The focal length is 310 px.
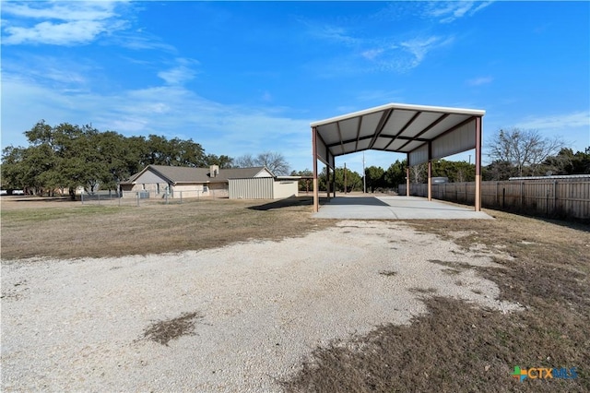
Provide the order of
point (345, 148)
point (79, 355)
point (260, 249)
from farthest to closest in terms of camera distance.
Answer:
point (345, 148) > point (260, 249) > point (79, 355)

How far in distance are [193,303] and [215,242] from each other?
4.03 meters

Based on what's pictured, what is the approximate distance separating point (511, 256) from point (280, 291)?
4594mm

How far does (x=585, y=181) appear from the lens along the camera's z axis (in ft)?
34.2

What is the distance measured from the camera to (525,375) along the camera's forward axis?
2291 millimetres

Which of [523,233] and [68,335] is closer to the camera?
[68,335]

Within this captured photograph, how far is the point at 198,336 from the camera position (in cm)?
296

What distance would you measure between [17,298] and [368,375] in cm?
456

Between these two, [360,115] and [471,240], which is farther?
[360,115]

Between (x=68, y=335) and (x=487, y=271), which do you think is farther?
(x=487, y=271)

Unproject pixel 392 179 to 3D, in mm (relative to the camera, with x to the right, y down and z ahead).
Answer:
(14497, -2542, 45969)

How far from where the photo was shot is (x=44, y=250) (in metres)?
7.11

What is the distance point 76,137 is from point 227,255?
42673 millimetres

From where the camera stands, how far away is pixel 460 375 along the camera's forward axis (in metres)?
2.30

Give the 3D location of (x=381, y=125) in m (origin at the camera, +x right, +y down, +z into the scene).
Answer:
(4.61, -3.82, 16.50)

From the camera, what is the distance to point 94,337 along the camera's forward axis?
298cm

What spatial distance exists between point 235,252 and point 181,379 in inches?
168

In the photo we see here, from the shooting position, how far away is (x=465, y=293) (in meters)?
3.89

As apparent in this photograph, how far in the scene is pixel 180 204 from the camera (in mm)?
24906

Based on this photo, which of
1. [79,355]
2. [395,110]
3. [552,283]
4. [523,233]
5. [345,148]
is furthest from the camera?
[345,148]

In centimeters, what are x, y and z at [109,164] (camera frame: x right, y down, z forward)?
(-2300, -394, 3819)

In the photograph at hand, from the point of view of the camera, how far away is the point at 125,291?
427cm

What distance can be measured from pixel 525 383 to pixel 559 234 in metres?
7.65
